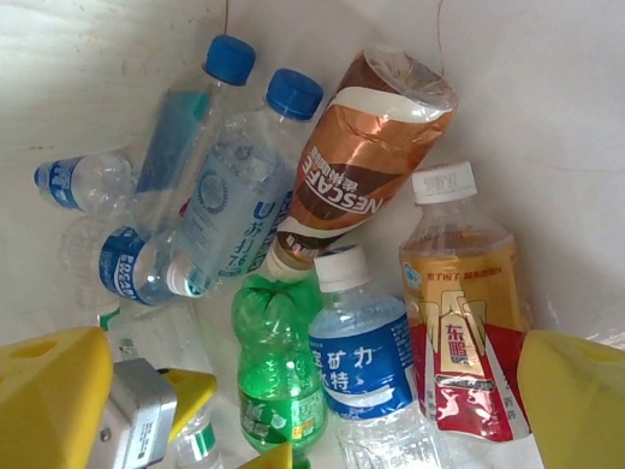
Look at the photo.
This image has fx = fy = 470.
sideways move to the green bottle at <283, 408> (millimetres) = 19 left
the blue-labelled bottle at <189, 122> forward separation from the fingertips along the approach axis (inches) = 9.0
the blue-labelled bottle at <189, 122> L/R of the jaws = left
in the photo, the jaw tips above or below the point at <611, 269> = below
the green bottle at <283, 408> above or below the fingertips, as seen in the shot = below
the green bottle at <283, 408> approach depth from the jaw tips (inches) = 5.3
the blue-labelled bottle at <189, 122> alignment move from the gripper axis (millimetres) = 83 left, 32 down
